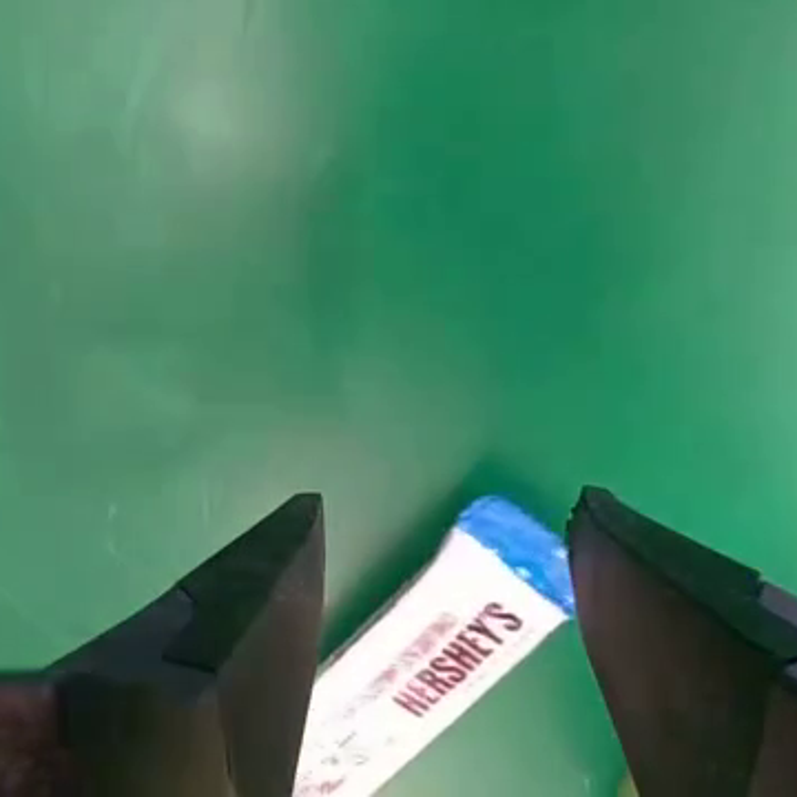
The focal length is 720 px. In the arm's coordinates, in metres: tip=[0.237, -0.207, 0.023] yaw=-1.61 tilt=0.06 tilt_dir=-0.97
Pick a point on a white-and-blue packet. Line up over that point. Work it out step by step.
White-and-blue packet: pixel (430, 651)
Where the gripper would land: (434, 456)
Offset right in the picture ≈ 0.000 m
Offset up in the picture ≈ -0.039 m
Picture right, in the arm's axes = (cos(yaw), sin(yaw)) = (cos(-1.61), sin(-1.61)) = (-0.039, -0.999)
Picture up, in the arm's axes = (-sin(yaw), cos(yaw)) = (0.999, -0.039)
Move = offset right · picture right + offset up · picture up = 0.000 · (-0.039, -0.999) + (-0.039) · (0.999, -0.039) = (-0.039, 0.002) m
New position = tip + move = (0.237, -0.207) + (-0.039, 0.002) = (0.198, -0.205) m
Length of the move = √((-0.039)² + 0.002²) = 0.039 m
Lined up before the move (within 0.02 m)? 0.039 ≥ 0.02, so no
